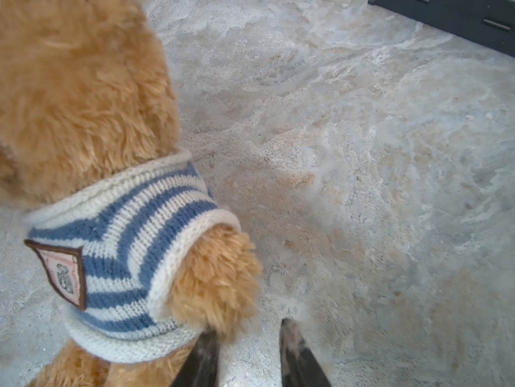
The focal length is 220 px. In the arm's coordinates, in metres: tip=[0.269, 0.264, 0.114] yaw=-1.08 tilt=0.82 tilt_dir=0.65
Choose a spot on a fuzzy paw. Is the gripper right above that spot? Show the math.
Fuzzy paw: at (215, 278)
Where the gripper would land: (263, 312)
Gap right in the picture ≈ -0.008 m
Gap up in the picture ≈ 0.021 m
Picture right, in the arm's axes = (cos(yaw), sin(yaw)) = (cos(-1.08), sin(-1.08)) = (0.471, -0.882)
Picture up, in the arm's axes = (-sin(yaw), cos(yaw)) = (0.882, 0.471)
Move = gap right × picture right + gap up × picture up = -0.008 × (0.471, -0.882) + 0.021 × (0.882, 0.471) = (0.015, 0.017) m
New position = tip + move = (0.269, 0.264) + (0.015, 0.017) = (0.284, 0.281) m
Length of the move = √(0.015² + 0.017²) = 0.023 m
Lined up (within 0.02 m)? 0.023 ≥ 0.02, so no
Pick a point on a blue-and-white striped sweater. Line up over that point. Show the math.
Blue-and-white striped sweater: at (135, 234)
Where the gripper would land: (263, 312)
Gap right in the picture ≈ -0.039 m
Gap up in the picture ≈ 0.037 m
Picture right, in the arm's axes = (cos(yaw), sin(yaw)) = (cos(-1.08), sin(-1.08)) = (0.471, -0.882)
Picture up, in the arm's axes = (-sin(yaw), cos(yaw)) = (0.882, 0.471)
Move = gap right × picture right + gap up × picture up = -0.039 × (0.471, -0.882) + 0.037 × (0.882, 0.471) = (0.014, 0.052) m
New position = tip + move = (0.269, 0.264) + (0.014, 0.052) = (0.283, 0.316) m
Length of the move = √(0.014² + 0.052²) = 0.054 m
Already lined up (within 0.02 m)? 0.054 ≥ 0.02, so no
